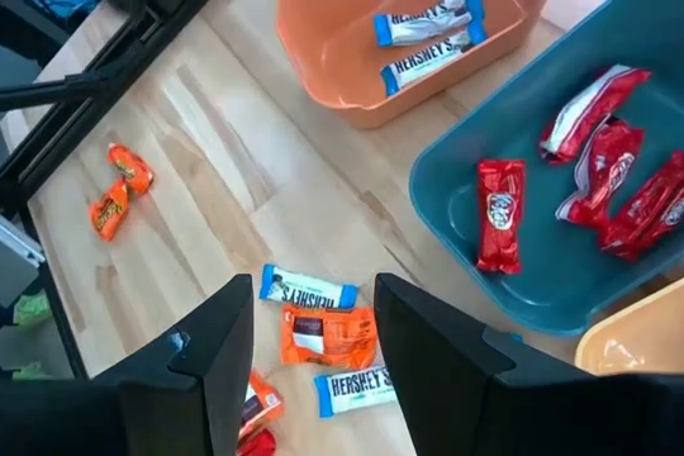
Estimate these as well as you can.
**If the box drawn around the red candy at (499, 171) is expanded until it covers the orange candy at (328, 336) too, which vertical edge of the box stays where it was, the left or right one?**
right

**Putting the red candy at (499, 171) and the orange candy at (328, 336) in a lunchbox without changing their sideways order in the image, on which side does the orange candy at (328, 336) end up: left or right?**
left

